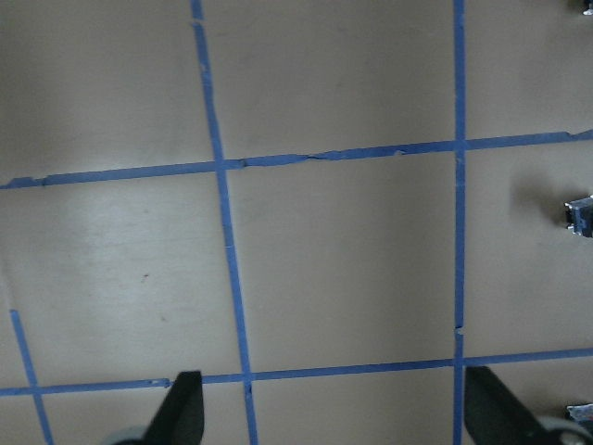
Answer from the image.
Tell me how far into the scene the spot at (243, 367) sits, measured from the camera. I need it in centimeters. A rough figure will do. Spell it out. Forty-eight centimetres.
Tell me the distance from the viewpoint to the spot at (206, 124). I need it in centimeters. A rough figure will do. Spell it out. Forty-two centimetres.
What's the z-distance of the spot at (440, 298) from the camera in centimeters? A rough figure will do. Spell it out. Forty-six centimetres.
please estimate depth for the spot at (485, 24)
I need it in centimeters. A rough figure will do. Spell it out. Thirty-nine centimetres.
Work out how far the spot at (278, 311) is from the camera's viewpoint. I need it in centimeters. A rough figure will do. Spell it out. Forty-seven centimetres.
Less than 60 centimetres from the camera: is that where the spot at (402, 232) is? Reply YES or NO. YES.
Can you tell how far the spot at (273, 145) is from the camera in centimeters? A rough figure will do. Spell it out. Forty-two centimetres.
